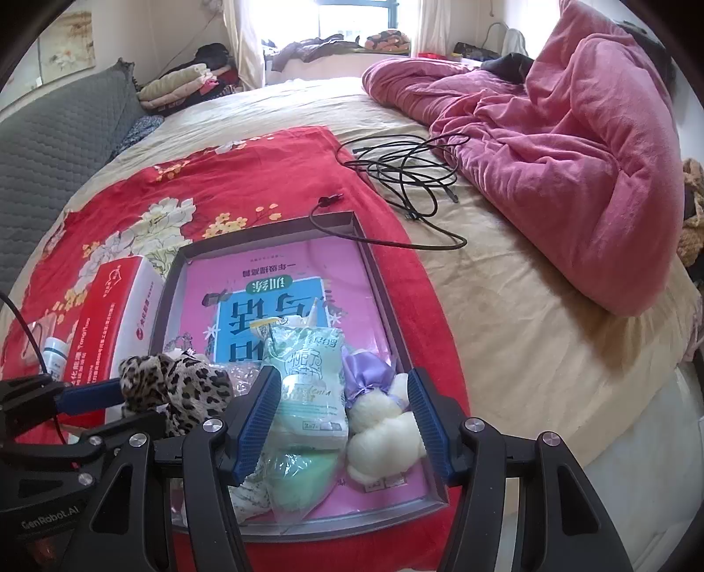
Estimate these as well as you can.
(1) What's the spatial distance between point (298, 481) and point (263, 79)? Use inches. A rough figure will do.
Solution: 100 inches
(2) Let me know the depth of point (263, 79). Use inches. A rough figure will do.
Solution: 64 inches
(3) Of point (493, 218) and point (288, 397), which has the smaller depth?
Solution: point (288, 397)
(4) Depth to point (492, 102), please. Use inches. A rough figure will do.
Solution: 15 inches
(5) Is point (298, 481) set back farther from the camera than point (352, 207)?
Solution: no
